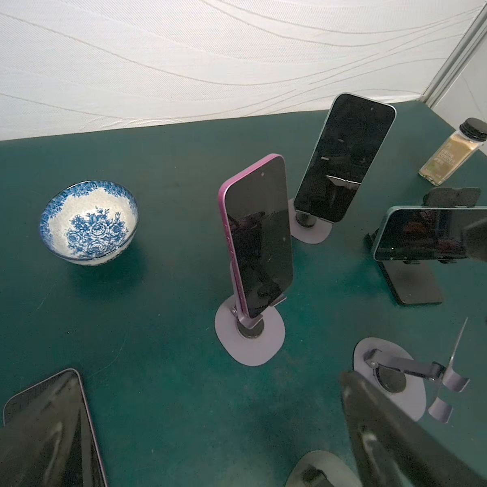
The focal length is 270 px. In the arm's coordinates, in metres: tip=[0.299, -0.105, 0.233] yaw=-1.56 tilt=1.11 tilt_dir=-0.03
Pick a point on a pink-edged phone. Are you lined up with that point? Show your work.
Pink-edged phone: at (253, 195)
Going straight down, the gripper lands at: (187, 432)
Error right in the image ≈ 0.044 m
Error up in the image ≈ 0.142 m
Image right, in the arm's axes = (cos(yaw), sin(yaw)) = (cos(-1.56), sin(-1.56)) = (0.011, -1.000)
Image up, in the arm's axes = (-sin(yaw), cos(yaw)) = (1.000, 0.011)
Move = error right × image right + error up × image up = 0.044 × (0.011, -1.000) + 0.142 × (1.000, 0.011) = (0.142, -0.042) m
New position = tip + move = (0.299, -0.105) + (0.142, -0.042) = (0.441, -0.147) m
Length of the move = √(0.142² + (-0.042)²) = 0.148 m
Lined up (within 0.02 m)? 0.148 ≥ 0.02, so no
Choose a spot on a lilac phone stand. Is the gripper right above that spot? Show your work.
Lilac phone stand: at (310, 229)
Going straight down, the gripper lands at: (187, 432)
Error right in the image ≈ 0.186 m
Error up in the image ≈ 0.250 m
Image right, in the arm's axes = (cos(yaw), sin(yaw)) = (cos(-1.56), sin(-1.56)) = (0.011, -1.000)
Image up, in the arm's axes = (-sin(yaw), cos(yaw)) = (1.000, 0.011)
Move = error right × image right + error up × image up = 0.186 × (0.011, -1.000) + 0.250 × (1.000, 0.011) = (0.252, -0.183) m
New position = tip + move = (0.299, -0.105) + (0.252, -0.183) = (0.551, -0.288) m
Length of the move = √(0.252² + (-0.183)²) = 0.311 m
Lined up (within 0.02 m)? 0.311 ≥ 0.02, so no
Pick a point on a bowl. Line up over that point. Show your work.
Bowl: at (88, 222)
Going straight down, the gripper lands at: (187, 432)
Error right in the image ≈ -0.150 m
Error up in the image ≈ 0.232 m
Image right, in the arm's axes = (cos(yaw), sin(yaw)) = (cos(-1.56), sin(-1.56)) = (0.011, -1.000)
Image up, in the arm's axes = (-sin(yaw), cos(yaw)) = (1.000, 0.011)
Move = error right × image right + error up × image up = -0.150 × (0.011, -1.000) + 0.232 × (1.000, 0.011) = (0.230, 0.153) m
New position = tip + move = (0.299, -0.105) + (0.230, 0.153) = (0.529, 0.048) m
Length of the move = √(0.230² + 0.153²) = 0.276 m
Lined up before the move (within 0.02 m)? 0.276 ≥ 0.02, so no
